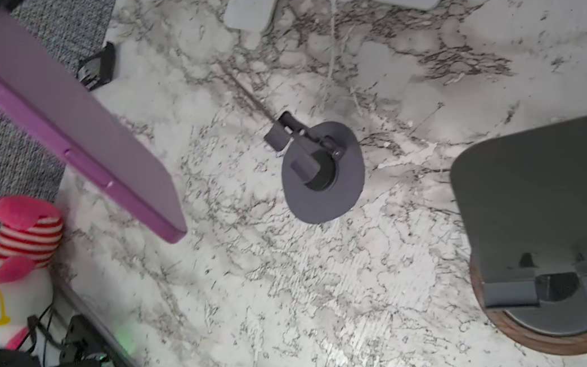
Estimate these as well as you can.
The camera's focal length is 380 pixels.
Question: How much is the distance from the surface at (322, 305) to the surface at (116, 16)?
Options: 93.4 centimeters | 51.1 centimeters | 28.0 centimeters
Answer: 51.1 centimeters

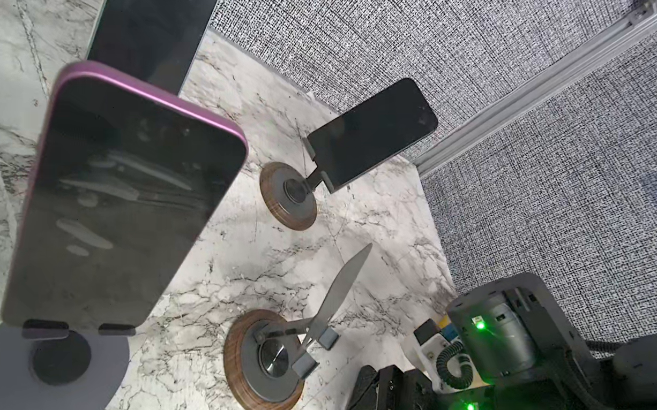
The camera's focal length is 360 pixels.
Question: How much is the distance from the surface at (554, 6) to the surface at (514, 370)?
Options: 106.4 centimeters | 177.8 centimeters | 63.7 centimeters
Answer: 63.7 centimeters

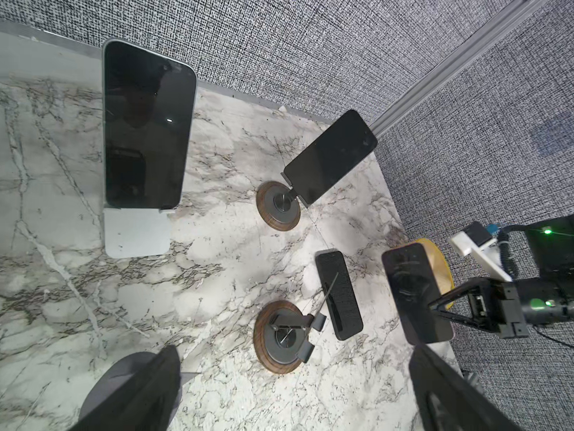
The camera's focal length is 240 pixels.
Question: How much is the distance from the surface at (175, 248) to the surface at (201, 217)?
Options: 3.0 centimeters | 5.6 centimeters | 1.6 centimeters
Answer: 5.6 centimeters

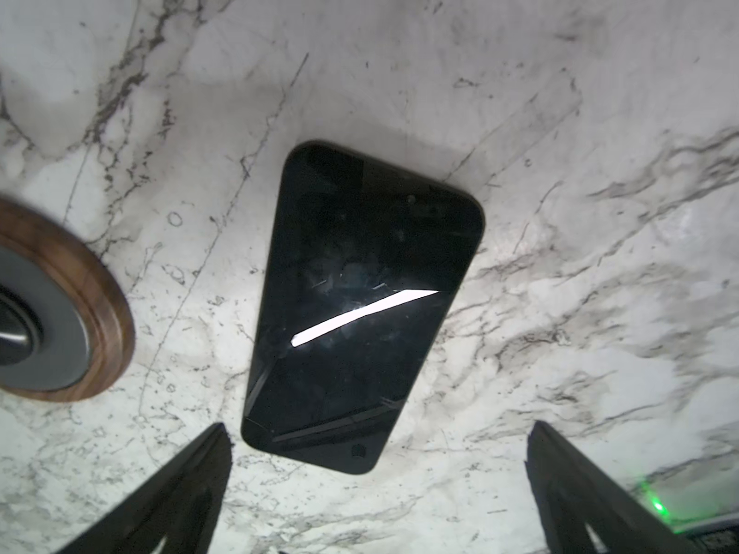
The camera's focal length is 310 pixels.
Question: How much is the distance from the surface at (397, 445) to the surface at (647, 260)?
Options: 25.0 centimeters | 14.0 centimeters
Answer: 14.0 centimeters

